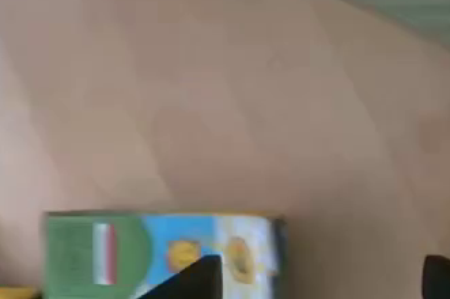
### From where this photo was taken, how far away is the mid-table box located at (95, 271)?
17.5 centimeters

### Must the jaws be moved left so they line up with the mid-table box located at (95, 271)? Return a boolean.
true

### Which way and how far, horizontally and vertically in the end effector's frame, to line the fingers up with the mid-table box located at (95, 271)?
8.7 centimeters to the left; 3.2 centimeters down

